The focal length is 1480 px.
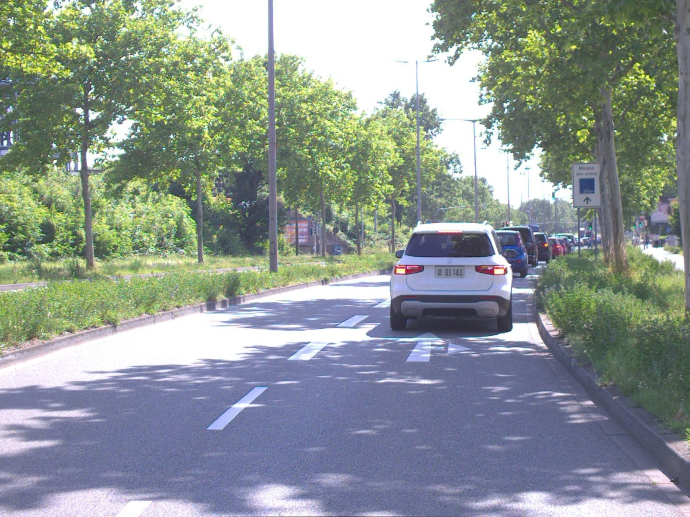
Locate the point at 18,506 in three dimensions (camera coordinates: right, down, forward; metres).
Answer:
(-1.81, 1.36, 8.18)

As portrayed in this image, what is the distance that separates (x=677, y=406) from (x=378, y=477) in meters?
2.89

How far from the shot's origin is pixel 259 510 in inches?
318

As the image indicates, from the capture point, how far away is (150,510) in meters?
8.12

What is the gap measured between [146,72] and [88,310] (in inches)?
1265

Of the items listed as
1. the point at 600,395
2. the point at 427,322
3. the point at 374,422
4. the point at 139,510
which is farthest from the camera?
the point at 427,322

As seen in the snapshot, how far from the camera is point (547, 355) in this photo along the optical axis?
18.7 m

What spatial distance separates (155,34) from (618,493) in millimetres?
41823

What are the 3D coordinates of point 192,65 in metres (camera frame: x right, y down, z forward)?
(-5.16, -6.49, 49.89)

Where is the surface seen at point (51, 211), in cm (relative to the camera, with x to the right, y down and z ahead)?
(-1563, -250, 7852)

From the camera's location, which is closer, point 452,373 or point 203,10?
point 452,373

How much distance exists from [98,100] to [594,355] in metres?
39.6

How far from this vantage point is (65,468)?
9556mm

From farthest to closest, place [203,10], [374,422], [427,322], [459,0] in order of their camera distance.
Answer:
1. [203,10]
2. [459,0]
3. [427,322]
4. [374,422]

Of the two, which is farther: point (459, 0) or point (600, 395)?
point (459, 0)

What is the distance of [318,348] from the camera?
755 inches

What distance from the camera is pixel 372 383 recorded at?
15027 millimetres

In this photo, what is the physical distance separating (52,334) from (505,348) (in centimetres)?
588

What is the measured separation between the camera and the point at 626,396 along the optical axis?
12.5 metres

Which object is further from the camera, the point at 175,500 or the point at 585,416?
the point at 585,416

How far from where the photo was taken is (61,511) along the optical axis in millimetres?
8056

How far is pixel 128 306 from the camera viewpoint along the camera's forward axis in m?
21.6

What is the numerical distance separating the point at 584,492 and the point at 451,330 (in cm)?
1416
